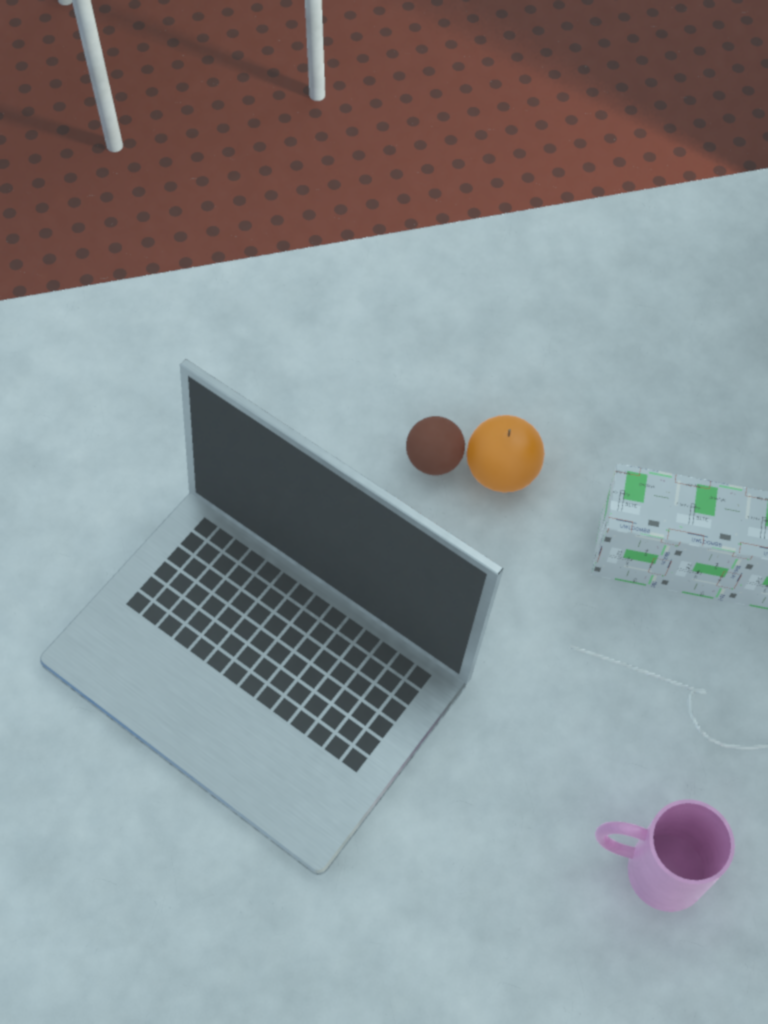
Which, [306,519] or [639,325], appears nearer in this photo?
[306,519]

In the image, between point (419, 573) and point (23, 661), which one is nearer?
point (419, 573)

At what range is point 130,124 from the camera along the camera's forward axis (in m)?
2.555

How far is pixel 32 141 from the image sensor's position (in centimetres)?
253.5

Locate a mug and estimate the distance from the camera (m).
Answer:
(680, 847), 1.201 m

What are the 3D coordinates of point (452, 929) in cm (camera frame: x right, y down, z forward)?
(5.7, 34.5, 117.2)

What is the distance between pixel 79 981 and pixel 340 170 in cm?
169.0

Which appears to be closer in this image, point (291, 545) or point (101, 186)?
point (291, 545)

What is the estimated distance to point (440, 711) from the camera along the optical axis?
49.05 inches

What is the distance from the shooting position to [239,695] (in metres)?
1.251

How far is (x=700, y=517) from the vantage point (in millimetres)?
1239

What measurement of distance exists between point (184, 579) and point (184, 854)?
0.250 m

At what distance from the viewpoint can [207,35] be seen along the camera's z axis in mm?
2657

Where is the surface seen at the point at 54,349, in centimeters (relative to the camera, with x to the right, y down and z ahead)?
(-33.2, -16.4, 142.9)

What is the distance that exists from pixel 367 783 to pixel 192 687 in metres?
0.178

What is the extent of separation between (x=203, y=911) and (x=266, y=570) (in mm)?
309

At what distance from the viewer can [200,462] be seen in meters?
1.282

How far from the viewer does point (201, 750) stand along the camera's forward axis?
1.227 meters
